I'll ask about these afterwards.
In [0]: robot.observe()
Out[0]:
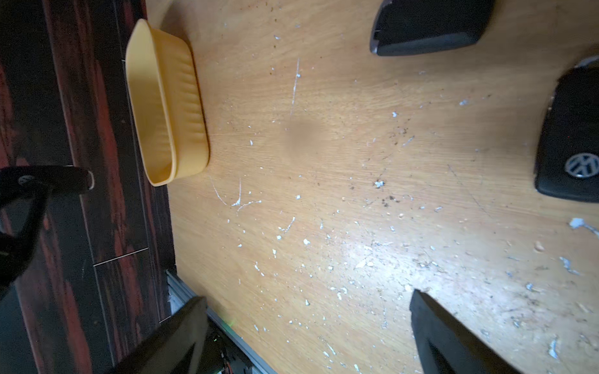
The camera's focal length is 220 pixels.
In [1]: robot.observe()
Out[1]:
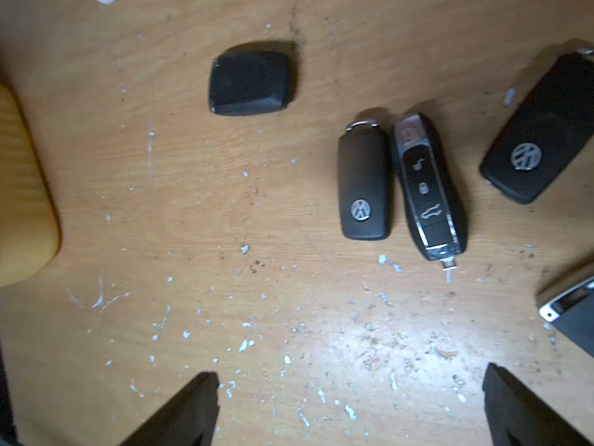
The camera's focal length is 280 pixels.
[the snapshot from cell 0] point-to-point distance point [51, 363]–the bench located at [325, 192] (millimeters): 737
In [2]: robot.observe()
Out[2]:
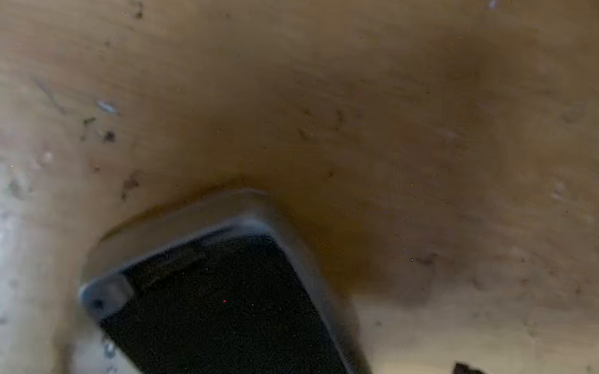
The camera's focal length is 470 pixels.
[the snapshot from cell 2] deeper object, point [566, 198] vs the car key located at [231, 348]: point [566, 198]
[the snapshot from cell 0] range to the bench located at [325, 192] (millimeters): 237
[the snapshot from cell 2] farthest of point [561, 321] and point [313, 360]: point [561, 321]
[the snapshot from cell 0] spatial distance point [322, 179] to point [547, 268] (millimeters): 176
